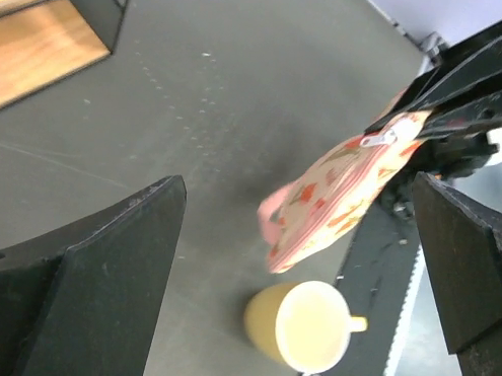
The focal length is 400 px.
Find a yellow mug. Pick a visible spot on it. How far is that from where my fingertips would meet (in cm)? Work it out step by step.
Where the fingertips would meet: at (296, 184), depth ≈ 14.9 cm
Yellow mug: at (301, 324), depth ≈ 43.3 cm
Forward = object depth - fingertip depth = 43.3 - 14.9 = 28.4 cm
Right of the fingertips ≈ 0.7 cm
Down from the fingertips ≈ 19.1 cm
Straight-line distance = sqrt(forward^2 + right^2 + down^2) = sqrt(28.4^2 + 0.7^2 + 19.1^2) = 34.2 cm
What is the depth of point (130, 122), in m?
0.447
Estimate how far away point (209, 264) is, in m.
0.444
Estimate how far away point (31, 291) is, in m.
0.065
